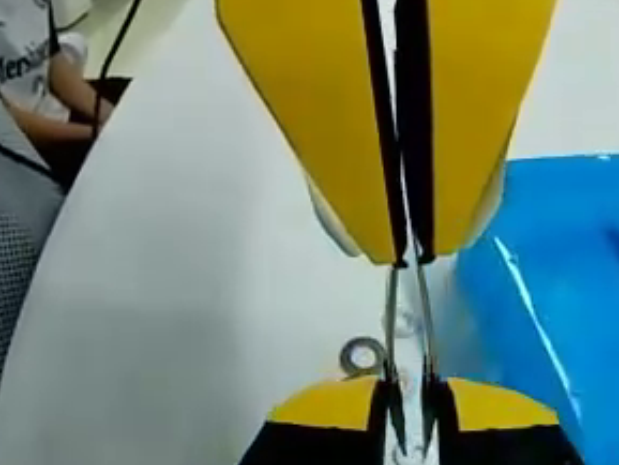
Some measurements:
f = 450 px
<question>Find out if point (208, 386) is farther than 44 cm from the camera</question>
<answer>no</answer>
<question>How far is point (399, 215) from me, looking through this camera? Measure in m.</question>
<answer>0.068</answer>
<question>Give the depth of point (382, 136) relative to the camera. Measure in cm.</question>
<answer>6.2</answer>
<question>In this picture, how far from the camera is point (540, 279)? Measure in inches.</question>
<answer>7.8</answer>
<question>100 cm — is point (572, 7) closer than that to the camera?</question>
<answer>yes</answer>
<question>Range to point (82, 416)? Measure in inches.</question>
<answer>6.5</answer>
